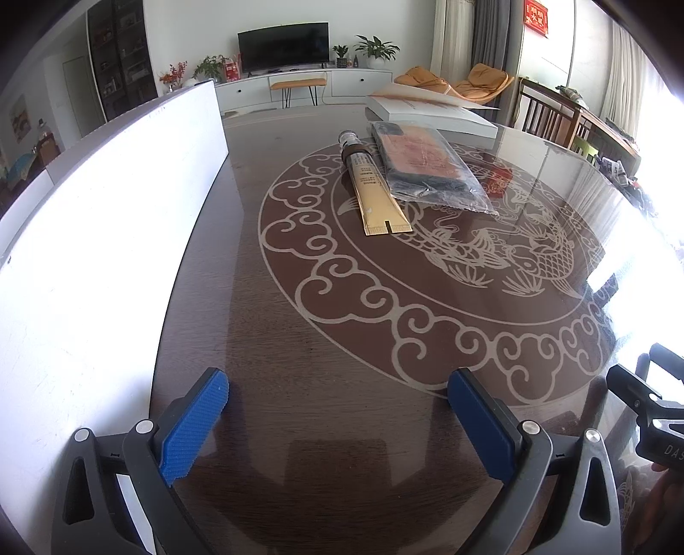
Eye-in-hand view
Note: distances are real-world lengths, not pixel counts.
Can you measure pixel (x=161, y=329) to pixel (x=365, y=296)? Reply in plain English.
~121 mm
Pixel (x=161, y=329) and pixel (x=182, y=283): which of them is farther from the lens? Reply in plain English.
It would be pixel (x=182, y=283).
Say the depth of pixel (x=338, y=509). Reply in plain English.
It's roughly 82 mm from the lens.
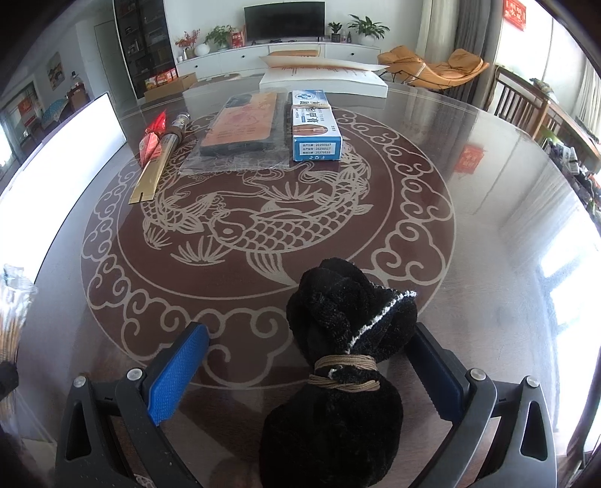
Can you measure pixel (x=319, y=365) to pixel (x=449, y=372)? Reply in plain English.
~51 mm
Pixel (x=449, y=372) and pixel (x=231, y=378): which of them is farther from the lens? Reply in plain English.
It would be pixel (x=231, y=378).
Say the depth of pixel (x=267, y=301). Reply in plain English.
It's roughly 125 mm from the lens.
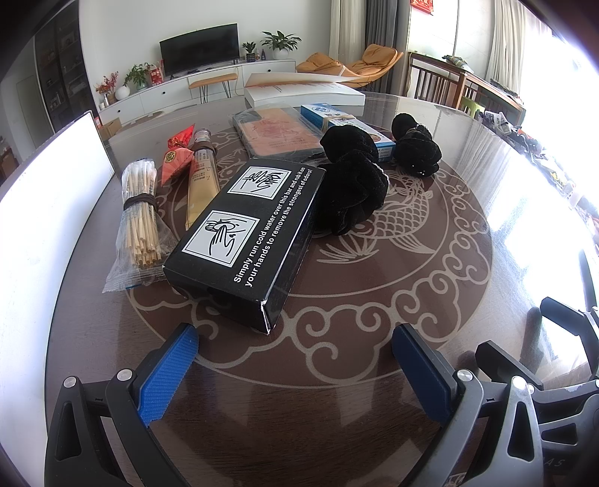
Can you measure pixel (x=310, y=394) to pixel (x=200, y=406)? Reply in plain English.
~56 mm
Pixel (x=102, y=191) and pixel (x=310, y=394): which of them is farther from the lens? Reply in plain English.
It would be pixel (x=102, y=191).
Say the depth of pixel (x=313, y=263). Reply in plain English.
It's roughly 143 mm from the lens.
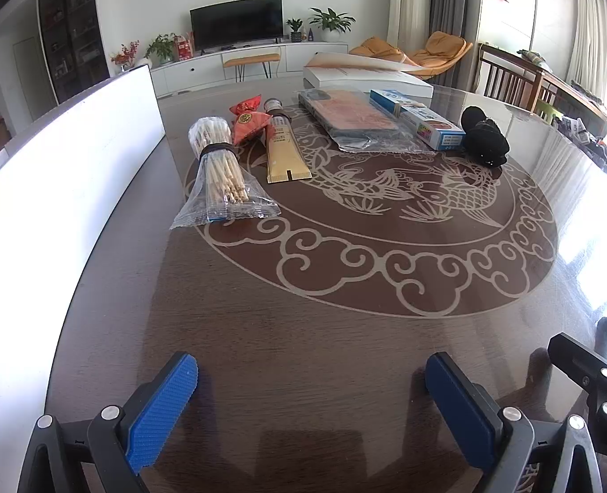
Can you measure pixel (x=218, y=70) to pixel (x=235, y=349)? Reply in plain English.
~2918 mm
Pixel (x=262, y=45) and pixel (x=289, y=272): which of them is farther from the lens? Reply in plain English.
It would be pixel (x=262, y=45).
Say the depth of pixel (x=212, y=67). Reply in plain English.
It's roughly 2207 mm from the lens.
